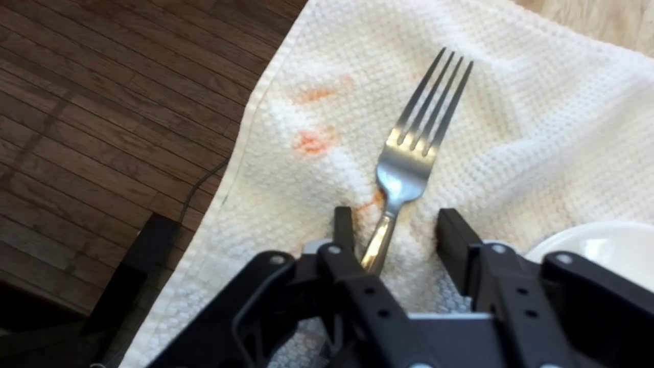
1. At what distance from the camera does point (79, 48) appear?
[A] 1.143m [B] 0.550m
[A] 1.143m
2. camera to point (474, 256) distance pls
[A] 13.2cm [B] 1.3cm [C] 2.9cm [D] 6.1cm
[A] 13.2cm
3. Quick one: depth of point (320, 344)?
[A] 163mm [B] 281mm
[A] 163mm
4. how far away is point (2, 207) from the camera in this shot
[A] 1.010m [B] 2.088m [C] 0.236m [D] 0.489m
[A] 1.010m
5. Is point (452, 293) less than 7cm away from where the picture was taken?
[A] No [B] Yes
[A] No
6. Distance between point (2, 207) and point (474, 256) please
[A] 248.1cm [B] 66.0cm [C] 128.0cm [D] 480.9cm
[C] 128.0cm
